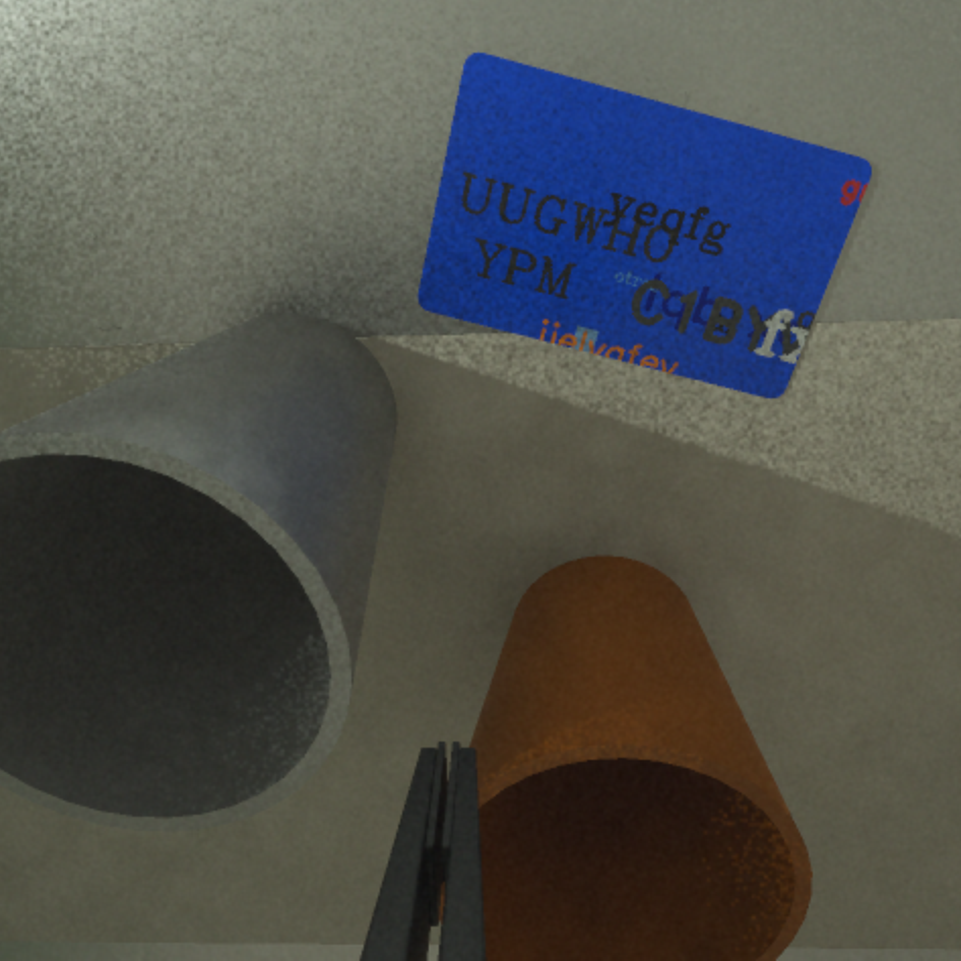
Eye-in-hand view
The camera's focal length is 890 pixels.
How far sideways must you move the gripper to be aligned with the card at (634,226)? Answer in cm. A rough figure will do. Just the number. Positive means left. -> -3
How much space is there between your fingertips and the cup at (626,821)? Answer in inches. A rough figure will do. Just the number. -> 4
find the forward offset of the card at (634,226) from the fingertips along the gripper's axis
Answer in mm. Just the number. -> 103
